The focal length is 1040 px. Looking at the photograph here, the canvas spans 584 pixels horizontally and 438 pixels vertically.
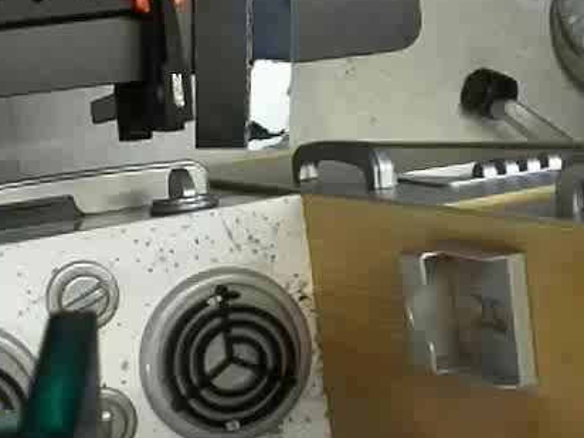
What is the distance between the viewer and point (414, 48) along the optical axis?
1.45 meters

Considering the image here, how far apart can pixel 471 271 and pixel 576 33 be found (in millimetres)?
1010

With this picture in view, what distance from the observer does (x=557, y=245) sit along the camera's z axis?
0.50m

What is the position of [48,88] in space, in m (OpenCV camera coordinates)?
(-0.142, -0.076, 0.597)

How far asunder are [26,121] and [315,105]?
391mm

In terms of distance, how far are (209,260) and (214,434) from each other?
0.433 feet

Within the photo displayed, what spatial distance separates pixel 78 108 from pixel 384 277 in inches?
26.95

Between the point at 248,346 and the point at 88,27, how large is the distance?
0.29 meters

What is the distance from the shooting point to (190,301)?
30.06 inches

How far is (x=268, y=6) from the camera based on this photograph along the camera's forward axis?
62.0 cm

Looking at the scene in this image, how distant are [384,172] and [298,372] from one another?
0.17m

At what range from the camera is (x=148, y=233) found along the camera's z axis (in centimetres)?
75.8

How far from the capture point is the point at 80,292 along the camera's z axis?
2.433 ft

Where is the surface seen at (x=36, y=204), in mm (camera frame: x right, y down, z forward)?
(-209, -12, 835)

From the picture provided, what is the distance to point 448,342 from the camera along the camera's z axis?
0.59 metres

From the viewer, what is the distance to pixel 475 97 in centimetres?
146.2

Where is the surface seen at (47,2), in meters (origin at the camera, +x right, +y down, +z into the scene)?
(-0.141, -0.125, 0.589)

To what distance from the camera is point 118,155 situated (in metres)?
1.28
